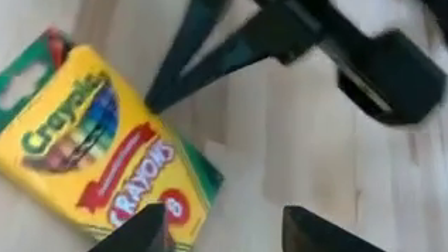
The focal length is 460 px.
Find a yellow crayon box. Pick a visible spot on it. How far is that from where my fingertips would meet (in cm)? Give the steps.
Where the fingertips would meet: at (226, 223), depth ~ 11.0 cm
Yellow crayon box: at (81, 145), depth ~ 19.8 cm
Forward = object depth - fingertip depth = 19.8 - 11.0 = 8.8 cm
Right of the fingertips ~ -5.4 cm
Down from the fingertips ~ -1.8 cm
Straight-line distance = sqrt(forward**2 + right**2 + down**2) = sqrt(8.8**2 + (-5.4)**2 + (-1.8)**2) = 10.5 cm
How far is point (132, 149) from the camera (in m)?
0.212
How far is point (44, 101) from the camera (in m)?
0.195
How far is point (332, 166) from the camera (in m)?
0.314
